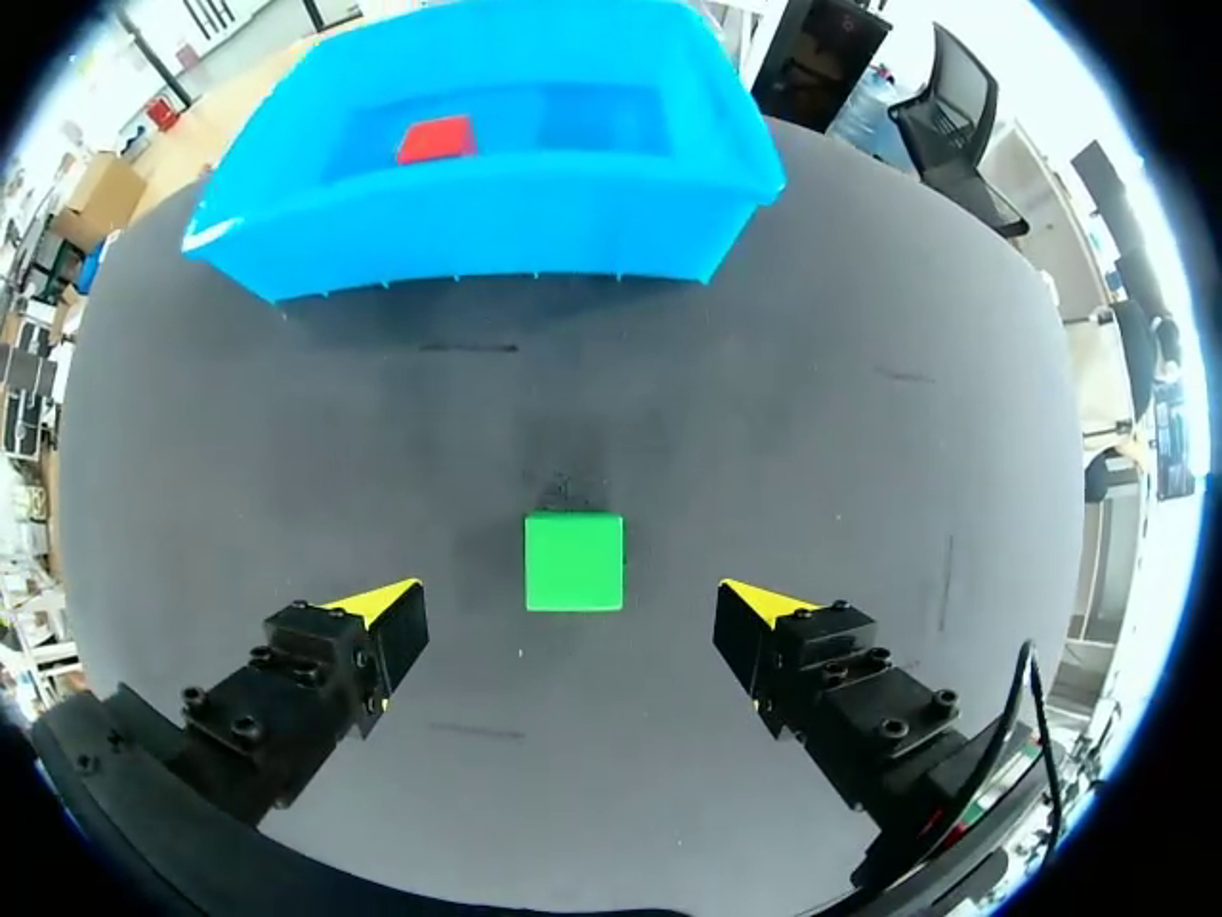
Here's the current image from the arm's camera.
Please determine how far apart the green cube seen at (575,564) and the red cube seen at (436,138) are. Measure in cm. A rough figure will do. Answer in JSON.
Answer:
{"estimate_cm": 18}
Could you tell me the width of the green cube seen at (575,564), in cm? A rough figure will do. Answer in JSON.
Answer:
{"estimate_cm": 3}
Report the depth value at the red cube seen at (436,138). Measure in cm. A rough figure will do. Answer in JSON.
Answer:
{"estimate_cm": 13}
